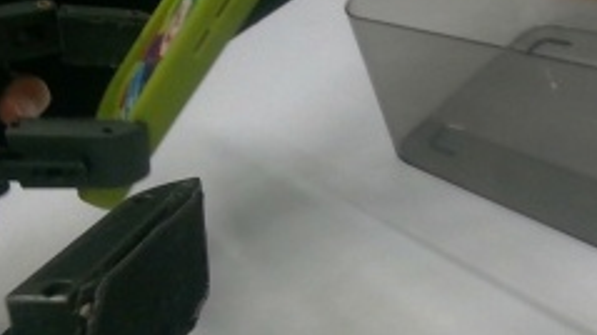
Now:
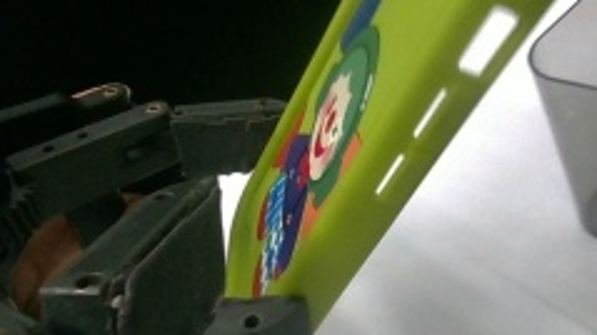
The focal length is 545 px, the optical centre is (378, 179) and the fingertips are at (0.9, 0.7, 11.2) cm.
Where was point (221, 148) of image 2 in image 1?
[97, 42]
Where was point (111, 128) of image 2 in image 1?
[5, 12]
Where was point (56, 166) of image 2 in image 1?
out of view
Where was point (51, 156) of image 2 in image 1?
out of view
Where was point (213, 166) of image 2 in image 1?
[90, 56]
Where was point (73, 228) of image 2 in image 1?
out of view
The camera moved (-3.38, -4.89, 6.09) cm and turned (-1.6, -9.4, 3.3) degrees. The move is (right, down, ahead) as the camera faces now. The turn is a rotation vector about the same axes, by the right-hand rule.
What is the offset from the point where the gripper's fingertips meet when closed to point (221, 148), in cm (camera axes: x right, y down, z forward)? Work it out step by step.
In image 1: (97, 42)
Lens distortion: small
Without the rotation = (97, 42) rotated by (1.6, 9.4, -3.3) degrees = (194, 49)
Disparity in y = 49 - 148 = -99 px
Pixels from centre = 49 - 179 = -130 px
Depth = (focal length * move down - pixels from centre * move ahead) / disparity = (545 * (-4.89) - (-130) * 6.09) / (-99) = (-2665.05 - (-791.7)) / (-99) = -1873.35 / (-99) = 18.9 cm
Right of the camera = (x - centre x) * depth / focal length = (221 - 378) * 18.9 / 545 = -5.4 cm
Down from the camera = (y - centre y) * depth / focal length = (148 - 179) * 18.9 / 545 = -1.1 cm
From the fingertips = (right, down, depth) - fingertips = (-5.4, -1.1, 18.9) - (0.9, 0.7, 11.2) = (-6.3, -1.8, 7.7) cm
Between the fingers? no
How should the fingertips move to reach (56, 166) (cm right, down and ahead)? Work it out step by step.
In image 1: out of view, so can't triangulate
Depth: about 15.4 cm
Right of the camera = (x - centre x) * depth / focal length = (56 - 378) * 15.4 / 545 = -9.1 cm
Down from the camera = (y - centre y) * depth / focal length = (166 - 179) * 15.4 / 545 = -0.4 cm
From the fingertips = (right, down, depth) - fingertips = (-9.1, -0.4, 15.4) - (0.9, 0.7, 11.2) = (-10.0, -1.1, 4.2) cm
Between the fingers? no
